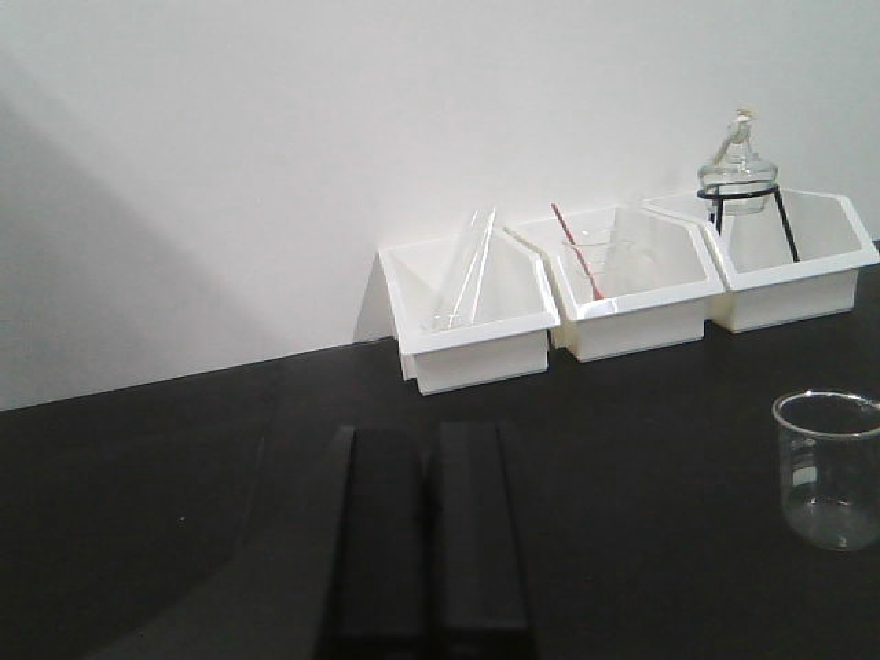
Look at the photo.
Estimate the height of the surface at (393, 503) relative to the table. 220 mm
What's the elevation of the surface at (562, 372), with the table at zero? 0 mm
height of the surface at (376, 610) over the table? 219 mm
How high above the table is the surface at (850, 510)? 26 mm
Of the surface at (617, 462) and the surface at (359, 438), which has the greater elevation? the surface at (359, 438)
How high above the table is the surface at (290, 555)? 223 mm
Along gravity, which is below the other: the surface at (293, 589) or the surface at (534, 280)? the surface at (534, 280)
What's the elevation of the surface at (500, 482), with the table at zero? 219 mm
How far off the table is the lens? 272 mm
